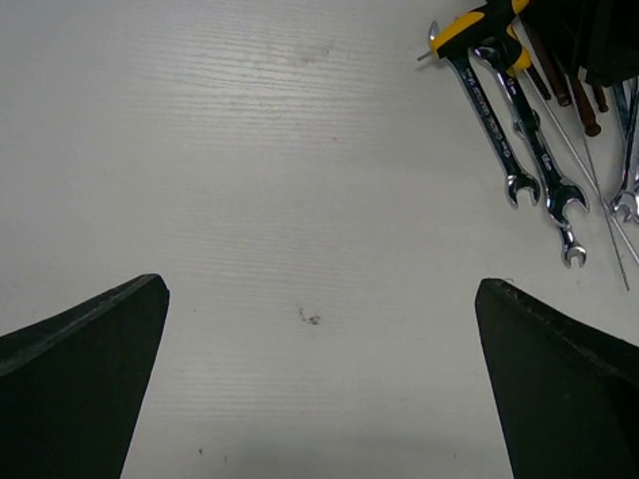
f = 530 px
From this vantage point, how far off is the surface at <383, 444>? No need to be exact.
15in.

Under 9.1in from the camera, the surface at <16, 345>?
Yes.

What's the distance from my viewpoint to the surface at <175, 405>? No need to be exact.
15in.

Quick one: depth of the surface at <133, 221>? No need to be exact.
15in.

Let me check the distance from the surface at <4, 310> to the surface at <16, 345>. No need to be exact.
13in.

